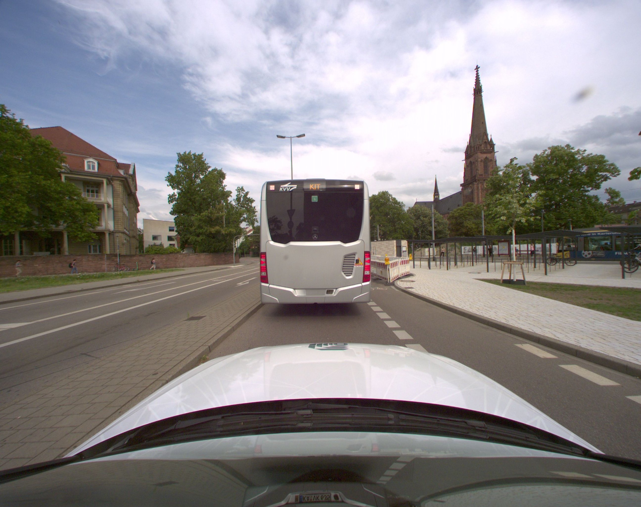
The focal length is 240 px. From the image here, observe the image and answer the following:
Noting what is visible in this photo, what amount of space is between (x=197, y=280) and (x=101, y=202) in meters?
33.3

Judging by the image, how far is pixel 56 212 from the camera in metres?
26.9

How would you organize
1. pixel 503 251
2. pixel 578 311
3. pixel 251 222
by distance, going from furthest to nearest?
pixel 251 222 → pixel 503 251 → pixel 578 311

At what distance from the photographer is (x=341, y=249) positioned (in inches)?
219

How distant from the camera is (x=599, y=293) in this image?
9174mm

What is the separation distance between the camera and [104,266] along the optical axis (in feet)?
98.9

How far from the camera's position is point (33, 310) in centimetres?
872

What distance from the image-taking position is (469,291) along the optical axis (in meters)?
8.76

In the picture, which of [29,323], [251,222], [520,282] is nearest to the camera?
[29,323]

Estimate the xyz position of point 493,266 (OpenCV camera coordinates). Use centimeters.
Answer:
(1379, 120, 1959)

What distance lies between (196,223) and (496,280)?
144ft

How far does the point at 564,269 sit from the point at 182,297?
22.9 metres

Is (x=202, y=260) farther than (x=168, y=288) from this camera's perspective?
Yes

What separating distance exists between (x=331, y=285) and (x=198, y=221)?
144 ft

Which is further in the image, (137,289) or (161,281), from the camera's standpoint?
(161,281)

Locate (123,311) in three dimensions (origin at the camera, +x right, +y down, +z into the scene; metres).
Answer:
(-6.23, 1.81, 7.42)

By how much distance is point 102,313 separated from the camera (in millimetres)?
7295

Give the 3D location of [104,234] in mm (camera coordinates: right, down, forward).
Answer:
(-34384, -2649, 37372)

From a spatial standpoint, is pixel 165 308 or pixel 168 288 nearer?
pixel 165 308

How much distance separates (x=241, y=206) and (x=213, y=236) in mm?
9092

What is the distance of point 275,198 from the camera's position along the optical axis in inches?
211

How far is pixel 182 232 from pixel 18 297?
53.4 m

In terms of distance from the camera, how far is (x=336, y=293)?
5.27m
